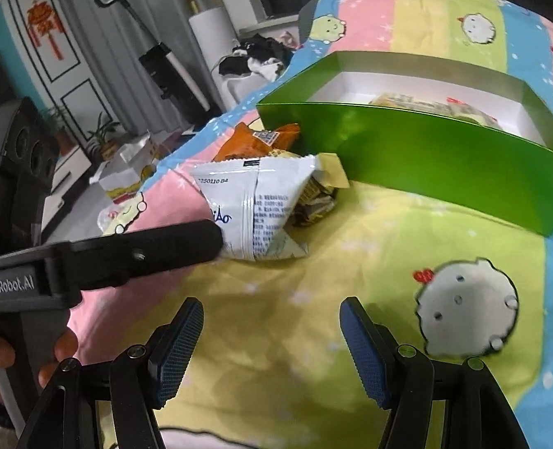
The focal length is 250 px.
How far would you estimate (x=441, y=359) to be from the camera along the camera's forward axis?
0.326 feet

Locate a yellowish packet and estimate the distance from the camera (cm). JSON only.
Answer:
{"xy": [319, 196], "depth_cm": 16.2}

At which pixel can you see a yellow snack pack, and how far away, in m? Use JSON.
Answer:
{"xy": [431, 105], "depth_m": 0.235}

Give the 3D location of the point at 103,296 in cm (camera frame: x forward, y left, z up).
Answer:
(18.4, 15.6, -6.4)

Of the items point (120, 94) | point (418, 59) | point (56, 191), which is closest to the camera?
point (418, 59)

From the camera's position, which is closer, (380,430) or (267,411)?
(380,430)

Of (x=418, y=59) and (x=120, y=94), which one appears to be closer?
(x=418, y=59)

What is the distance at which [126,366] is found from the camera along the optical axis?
0.061m

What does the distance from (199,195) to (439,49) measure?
49.5 centimetres

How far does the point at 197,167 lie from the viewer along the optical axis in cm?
16.2

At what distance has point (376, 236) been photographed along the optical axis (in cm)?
16.7

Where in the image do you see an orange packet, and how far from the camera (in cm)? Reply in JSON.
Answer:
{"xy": [259, 138], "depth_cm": 18.6}

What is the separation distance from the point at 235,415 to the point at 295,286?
3.45 inches

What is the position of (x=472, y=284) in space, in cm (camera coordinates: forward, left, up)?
(12.2, -12.4, -3.6)

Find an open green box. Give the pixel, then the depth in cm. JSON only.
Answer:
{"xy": [431, 154], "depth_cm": 14.6}

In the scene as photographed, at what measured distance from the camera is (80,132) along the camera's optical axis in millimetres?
1525

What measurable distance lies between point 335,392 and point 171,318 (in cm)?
11.8

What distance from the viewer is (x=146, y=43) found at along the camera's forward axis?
1116 millimetres

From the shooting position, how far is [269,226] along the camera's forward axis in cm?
14.0

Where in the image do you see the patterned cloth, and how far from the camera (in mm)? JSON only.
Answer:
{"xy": [398, 282], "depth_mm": 141}

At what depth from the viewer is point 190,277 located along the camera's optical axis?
18.0cm

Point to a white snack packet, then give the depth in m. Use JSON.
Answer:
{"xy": [259, 208], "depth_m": 0.139}

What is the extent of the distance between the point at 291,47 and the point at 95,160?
73.04 inches
